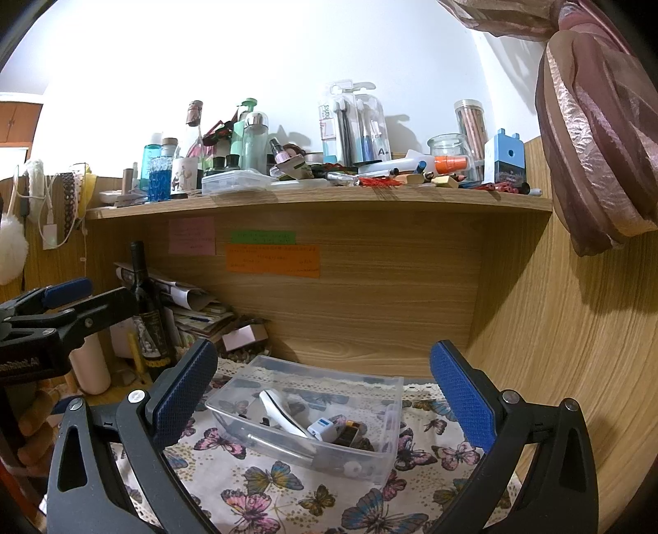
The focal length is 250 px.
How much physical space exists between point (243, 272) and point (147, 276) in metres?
0.20

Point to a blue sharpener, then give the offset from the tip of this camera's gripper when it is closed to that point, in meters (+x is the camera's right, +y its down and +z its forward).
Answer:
(503, 160), offset (0.230, -0.181, 0.113)

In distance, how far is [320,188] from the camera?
0.768 ft

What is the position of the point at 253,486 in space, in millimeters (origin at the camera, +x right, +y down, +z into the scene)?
(-86, 259, 219)

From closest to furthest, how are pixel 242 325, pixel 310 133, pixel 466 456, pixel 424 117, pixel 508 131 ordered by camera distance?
pixel 466 456 < pixel 508 131 < pixel 424 117 < pixel 310 133 < pixel 242 325

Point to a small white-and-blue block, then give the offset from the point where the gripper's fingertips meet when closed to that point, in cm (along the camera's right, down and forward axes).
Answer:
(321, 427), offset (-0.4, 16.7, 16.2)

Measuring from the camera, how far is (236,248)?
49.6 centimetres

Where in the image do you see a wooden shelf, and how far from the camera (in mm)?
[321, 197], 237 mm

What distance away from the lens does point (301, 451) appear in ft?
0.79

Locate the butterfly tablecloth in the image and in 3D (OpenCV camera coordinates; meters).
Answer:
(267,489), at (-0.067, 0.260, 0.218)

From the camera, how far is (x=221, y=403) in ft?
1.06

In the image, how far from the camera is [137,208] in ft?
0.95

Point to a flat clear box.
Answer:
(234, 180)

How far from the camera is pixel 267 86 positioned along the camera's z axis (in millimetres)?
411

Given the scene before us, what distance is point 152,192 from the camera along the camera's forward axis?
1.059 feet

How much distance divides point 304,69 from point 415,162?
1.119ft

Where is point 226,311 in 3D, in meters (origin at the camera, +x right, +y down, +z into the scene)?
(-0.204, 0.081, 0.503)

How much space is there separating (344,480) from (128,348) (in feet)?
1.65

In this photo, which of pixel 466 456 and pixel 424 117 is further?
pixel 424 117

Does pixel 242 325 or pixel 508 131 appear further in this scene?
pixel 242 325

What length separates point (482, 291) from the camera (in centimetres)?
38.3

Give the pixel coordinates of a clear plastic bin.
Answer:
[386,431]

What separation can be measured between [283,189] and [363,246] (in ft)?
0.76
